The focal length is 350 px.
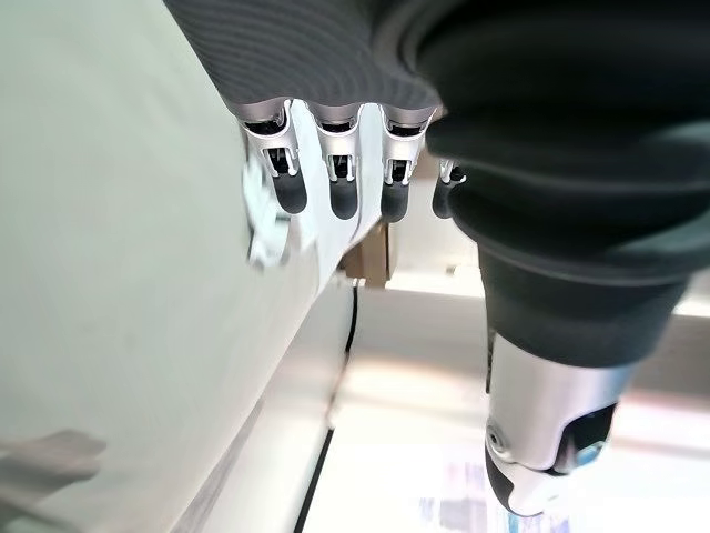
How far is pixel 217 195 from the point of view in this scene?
0.379 m

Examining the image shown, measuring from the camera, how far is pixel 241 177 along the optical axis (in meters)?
0.413

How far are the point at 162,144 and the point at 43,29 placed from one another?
0.102m

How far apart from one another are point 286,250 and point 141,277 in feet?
0.816

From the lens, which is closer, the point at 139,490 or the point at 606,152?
the point at 606,152

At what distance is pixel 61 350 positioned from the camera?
0.269 meters

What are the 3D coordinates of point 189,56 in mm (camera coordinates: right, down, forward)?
(-159, -203, 307)

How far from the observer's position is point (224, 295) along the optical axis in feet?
1.373

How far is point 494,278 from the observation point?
6.3 cm

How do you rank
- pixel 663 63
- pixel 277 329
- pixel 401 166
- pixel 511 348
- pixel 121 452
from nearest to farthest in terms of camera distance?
pixel 663 63
pixel 511 348
pixel 401 166
pixel 121 452
pixel 277 329

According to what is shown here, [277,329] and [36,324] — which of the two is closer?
[36,324]

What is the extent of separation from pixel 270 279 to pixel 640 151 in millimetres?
501

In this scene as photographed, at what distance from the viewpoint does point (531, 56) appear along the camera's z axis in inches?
1.69

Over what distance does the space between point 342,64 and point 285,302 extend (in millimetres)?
526

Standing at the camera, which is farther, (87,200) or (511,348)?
(87,200)

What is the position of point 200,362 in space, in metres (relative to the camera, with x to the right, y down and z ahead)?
(-0.195, 0.091, 0.400)

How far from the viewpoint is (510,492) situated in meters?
0.074

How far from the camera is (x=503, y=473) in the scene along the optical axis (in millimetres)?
74

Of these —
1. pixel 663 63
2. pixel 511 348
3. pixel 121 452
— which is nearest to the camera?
pixel 663 63

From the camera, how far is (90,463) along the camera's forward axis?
0.320 metres

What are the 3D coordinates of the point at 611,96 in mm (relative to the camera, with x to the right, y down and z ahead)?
(29, -22, 41)

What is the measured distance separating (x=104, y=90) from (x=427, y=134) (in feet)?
1.005

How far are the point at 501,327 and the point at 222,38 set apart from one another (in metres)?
0.079
